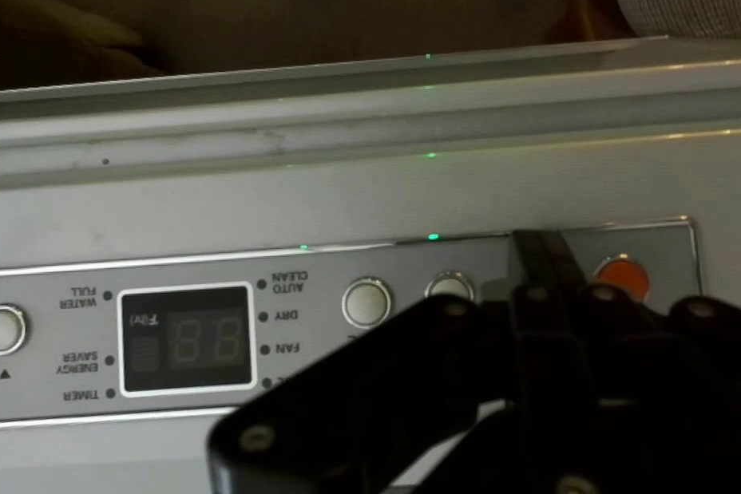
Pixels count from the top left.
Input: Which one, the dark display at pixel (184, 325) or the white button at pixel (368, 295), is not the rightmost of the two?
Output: the dark display
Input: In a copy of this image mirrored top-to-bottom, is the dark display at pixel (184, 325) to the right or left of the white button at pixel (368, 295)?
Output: left
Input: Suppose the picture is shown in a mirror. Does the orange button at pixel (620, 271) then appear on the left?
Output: yes
